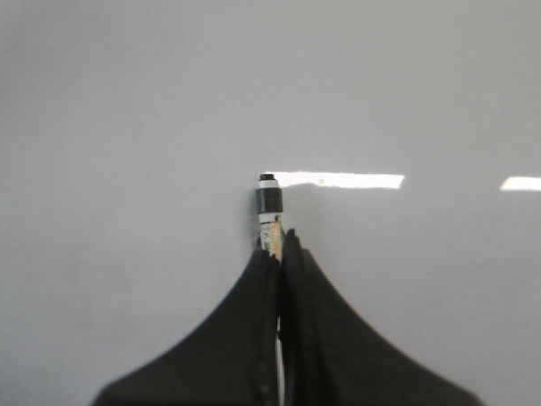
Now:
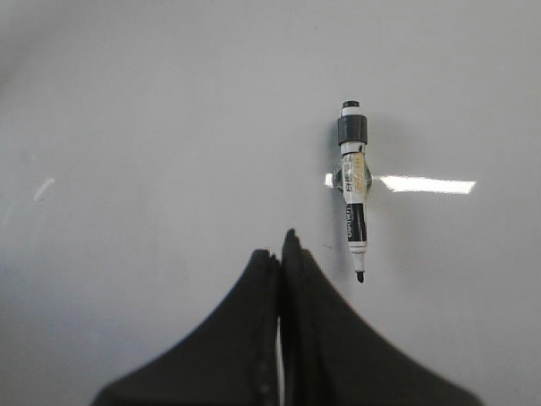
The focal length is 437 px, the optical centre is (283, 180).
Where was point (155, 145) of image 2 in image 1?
[81, 217]
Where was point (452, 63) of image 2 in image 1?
[356, 136]
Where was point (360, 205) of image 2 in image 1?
hidden
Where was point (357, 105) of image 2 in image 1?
[272, 177]
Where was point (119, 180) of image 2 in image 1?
[46, 252]
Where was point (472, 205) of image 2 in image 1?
[374, 260]
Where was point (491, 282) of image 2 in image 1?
[391, 327]
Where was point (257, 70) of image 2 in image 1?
[180, 142]
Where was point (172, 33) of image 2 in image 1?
[95, 108]
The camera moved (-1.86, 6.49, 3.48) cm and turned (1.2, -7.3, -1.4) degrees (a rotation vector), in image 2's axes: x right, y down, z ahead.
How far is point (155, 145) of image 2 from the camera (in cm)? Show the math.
In image 1: (81, 217)
Lens distortion: small
With the camera's turn undone = (81, 217) rotated by (-1.2, 7.3, 1.4) degrees = (144, 220)
Shift in y = 220 - 145 = 75 px
Pixels from centre = 220 - 180 = 40 px
Depth = (focal length * move down - pixels from centre * move ahead) / shift = (437 * 6.49 - 40 * 3.48) / 75 = (2836.13 - 139.2) / 75 = 2696.93 / 75 = 36.0 cm
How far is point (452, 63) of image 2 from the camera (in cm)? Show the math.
In image 1: (356, 136)
Lens distortion: small
With the camera's turn undone = (356, 136) rotated by (-1.2, 7.3, 1.4) degrees = (416, 147)
Shift in y = 147 - 63 = 84 px
Pixels from centre = 147 - 180 = -33 px
Depth = (focal length * move down - pixels from centre * move ahead) / shift = (437 * 6.49 - (-33) * 3.48) / 84 = (2836.13 - (-114.84)) / 84 = 2950.97 / 84 = 35.1 cm
